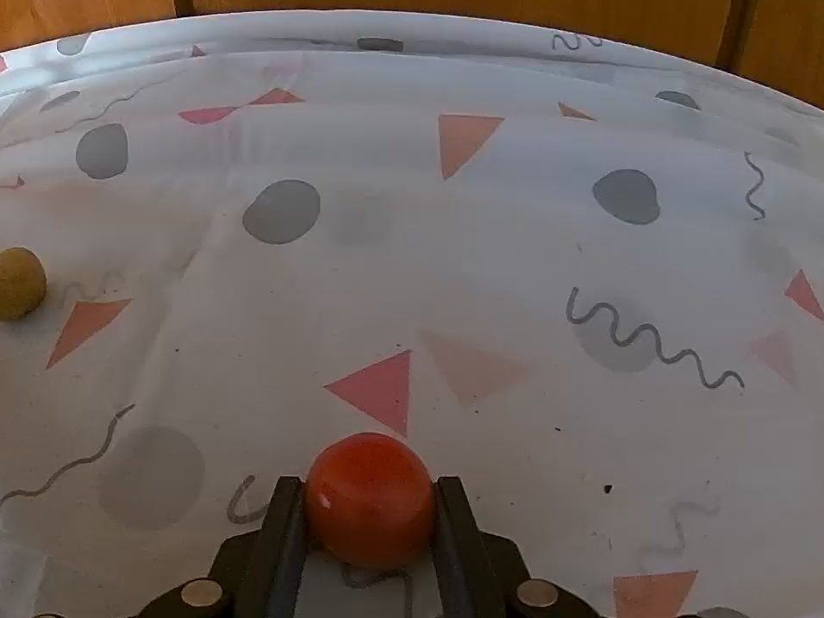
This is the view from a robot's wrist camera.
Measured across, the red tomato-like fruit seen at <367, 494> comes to 2.7 centimeters.
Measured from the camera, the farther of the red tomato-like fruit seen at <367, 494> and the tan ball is the tan ball.
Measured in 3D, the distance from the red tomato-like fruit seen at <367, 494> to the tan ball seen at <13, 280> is 14.3 centimeters.
